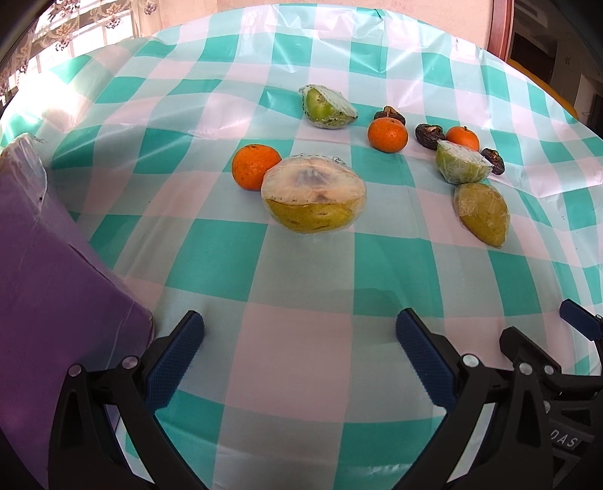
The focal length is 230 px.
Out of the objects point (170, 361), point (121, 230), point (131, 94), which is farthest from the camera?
point (131, 94)

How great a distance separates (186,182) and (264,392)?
178 millimetres

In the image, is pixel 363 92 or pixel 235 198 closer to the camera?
pixel 235 198

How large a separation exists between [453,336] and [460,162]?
0.142 m

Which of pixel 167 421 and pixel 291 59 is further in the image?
pixel 291 59

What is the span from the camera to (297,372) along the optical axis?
0.101m

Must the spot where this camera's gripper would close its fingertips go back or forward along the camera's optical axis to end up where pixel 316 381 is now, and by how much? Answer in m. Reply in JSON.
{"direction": "back", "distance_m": 0.033}

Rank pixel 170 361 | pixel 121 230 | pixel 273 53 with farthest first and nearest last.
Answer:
pixel 273 53 > pixel 121 230 > pixel 170 361

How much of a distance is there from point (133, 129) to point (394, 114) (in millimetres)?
292

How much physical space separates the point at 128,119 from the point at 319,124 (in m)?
0.209

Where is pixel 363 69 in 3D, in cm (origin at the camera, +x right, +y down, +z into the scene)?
(9.1, -26.0, 25.6)

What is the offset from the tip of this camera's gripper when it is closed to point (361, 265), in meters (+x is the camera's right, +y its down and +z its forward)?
(0.037, -0.024, 0.004)

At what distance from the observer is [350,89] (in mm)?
265

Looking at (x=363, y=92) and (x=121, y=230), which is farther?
(x=363, y=92)

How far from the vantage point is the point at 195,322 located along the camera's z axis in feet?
0.328

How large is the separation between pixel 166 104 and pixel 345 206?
222 millimetres

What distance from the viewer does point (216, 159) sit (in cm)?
20.3

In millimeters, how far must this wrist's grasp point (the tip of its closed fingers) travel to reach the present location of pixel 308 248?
37

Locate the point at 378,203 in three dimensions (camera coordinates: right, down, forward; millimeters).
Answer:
(58, -34, 166)

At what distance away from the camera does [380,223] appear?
0.154 meters

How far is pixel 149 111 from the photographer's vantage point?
0.174 meters

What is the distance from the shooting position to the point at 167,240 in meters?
0.147

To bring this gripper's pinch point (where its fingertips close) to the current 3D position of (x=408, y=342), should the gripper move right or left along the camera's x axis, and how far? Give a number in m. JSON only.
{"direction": "right", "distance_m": 0.051}

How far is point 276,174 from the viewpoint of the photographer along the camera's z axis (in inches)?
5.31

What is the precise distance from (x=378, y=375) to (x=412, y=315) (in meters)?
0.035

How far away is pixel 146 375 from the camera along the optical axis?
2.21 inches

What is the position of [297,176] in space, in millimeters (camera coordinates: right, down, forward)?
(-2, -42, 131)
